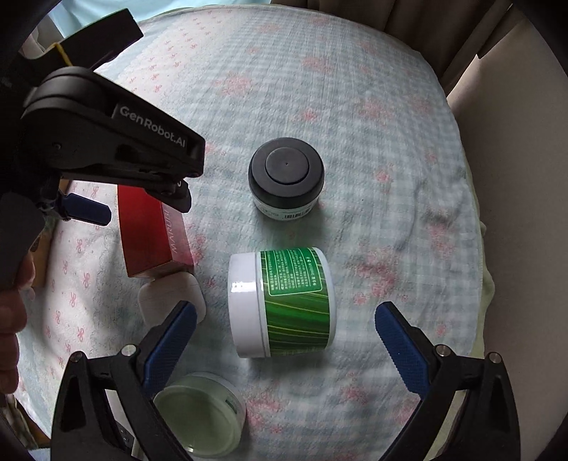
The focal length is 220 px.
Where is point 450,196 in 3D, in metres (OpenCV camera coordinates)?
(0.194, -0.046, 0.195)

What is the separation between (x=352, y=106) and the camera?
0.216m

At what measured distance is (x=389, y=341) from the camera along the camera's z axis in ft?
0.298

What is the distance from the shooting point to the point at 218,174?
190mm

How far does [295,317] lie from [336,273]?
0.071 metres

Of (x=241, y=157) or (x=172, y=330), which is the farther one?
(x=241, y=157)

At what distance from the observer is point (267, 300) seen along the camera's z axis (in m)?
0.119

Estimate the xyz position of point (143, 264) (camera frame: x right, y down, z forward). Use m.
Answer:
(-0.095, 0.019, 0.126)

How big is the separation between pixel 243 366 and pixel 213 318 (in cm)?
4.9

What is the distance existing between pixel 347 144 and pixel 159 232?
7.52 inches

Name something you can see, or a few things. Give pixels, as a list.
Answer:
- small white case [170,301]

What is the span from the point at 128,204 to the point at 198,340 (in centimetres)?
12.8

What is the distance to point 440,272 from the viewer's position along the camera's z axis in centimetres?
17.7

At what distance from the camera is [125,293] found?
0.568 feet

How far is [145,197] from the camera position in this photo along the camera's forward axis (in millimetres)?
135

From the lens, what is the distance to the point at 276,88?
0.708ft

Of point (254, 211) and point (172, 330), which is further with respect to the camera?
point (254, 211)

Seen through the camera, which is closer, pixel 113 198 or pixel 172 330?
pixel 172 330
